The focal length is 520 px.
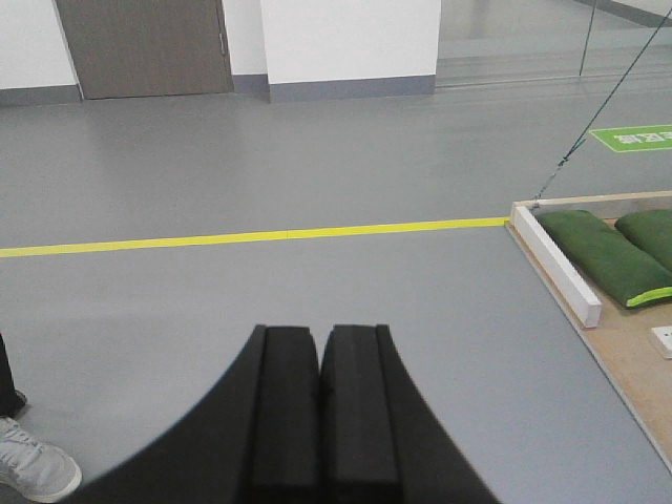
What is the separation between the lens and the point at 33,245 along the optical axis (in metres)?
1.818

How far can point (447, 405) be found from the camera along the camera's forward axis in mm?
1157

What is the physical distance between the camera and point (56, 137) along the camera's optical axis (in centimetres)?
268.9

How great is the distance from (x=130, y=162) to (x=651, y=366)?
2.105 meters

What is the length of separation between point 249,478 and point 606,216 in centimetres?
188.2

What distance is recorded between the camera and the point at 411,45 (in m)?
2.844

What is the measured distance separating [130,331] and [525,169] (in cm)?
159.6

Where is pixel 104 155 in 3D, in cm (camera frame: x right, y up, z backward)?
(-102.8, 34.2, -245.3)

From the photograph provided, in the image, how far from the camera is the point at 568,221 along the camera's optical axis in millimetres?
1601

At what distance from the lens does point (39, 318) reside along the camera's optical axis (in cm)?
147.8

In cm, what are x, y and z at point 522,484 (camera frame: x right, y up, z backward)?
(37.9, -48.8, -99.7)

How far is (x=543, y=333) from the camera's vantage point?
1.332 m

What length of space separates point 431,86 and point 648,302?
1.889 metres

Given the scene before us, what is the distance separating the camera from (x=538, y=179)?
2046 mm

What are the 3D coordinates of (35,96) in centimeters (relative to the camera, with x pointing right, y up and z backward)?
(-171.9, 79.2, -312.4)

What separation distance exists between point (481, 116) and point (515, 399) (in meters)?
1.780

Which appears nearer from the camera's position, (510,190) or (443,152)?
(510,190)

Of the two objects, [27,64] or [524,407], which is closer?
[524,407]

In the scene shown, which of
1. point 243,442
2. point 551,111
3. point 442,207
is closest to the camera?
point 243,442

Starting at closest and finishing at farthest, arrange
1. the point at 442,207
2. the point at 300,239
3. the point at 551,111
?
the point at 300,239, the point at 442,207, the point at 551,111

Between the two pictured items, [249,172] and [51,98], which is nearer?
[249,172]

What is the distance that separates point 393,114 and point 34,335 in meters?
1.947

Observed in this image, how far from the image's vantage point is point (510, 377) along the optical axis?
47.88 inches
